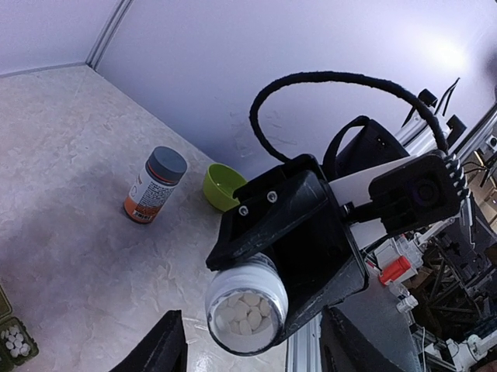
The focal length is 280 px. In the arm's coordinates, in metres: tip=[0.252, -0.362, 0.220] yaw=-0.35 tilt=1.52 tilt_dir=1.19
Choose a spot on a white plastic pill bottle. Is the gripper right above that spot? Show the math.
White plastic pill bottle: pixel (245, 297)
Going straight down, the gripper lands at: (252, 321)
Error right in the image ≈ -0.012 m
Error up in the image ≈ -0.002 m
Image right, in the arm's axes = (cos(yaw), sin(yaw)) = (cos(-0.35), sin(-0.35)) = (0.939, -0.343)
Image up, in the arm's axes = (-sin(yaw), cos(yaw)) = (0.343, 0.939)
Move = error right × image right + error up × image up = -0.012 × (0.939, -0.343) + (-0.002) × (0.343, 0.939) = (-0.012, 0.002) m
Target = tip + move = (0.252, -0.362) + (-0.012, 0.002) = (0.240, -0.360) m
Distance to move = √((-0.012)² + 0.002²) = 0.012 m
Lined up (within 0.02 m)? 0.012 < 0.02, so yes
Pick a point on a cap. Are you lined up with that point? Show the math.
Cap: pixel (168, 164)
Going straight down, the gripper lands at: (252, 321)
Error right in the image ≈ -0.056 m
Error up in the image ≈ 0.249 m
Image right, in the arm's axes = (cos(yaw), sin(yaw)) = (cos(-0.35), sin(-0.35)) = (0.939, -0.343)
Image up, in the arm's axes = (-sin(yaw), cos(yaw)) = (0.343, 0.939)
Move = error right × image right + error up × image up = -0.056 × (0.939, -0.343) + 0.249 × (0.343, 0.939) = (0.033, 0.253) m
Target = tip + move = (0.252, -0.362) + (0.033, 0.253) = (0.285, -0.109) m
Distance to move = √(0.033² + 0.253²) = 0.255 m
Lined up (within 0.02 m)? 0.255 ≥ 0.02, so no
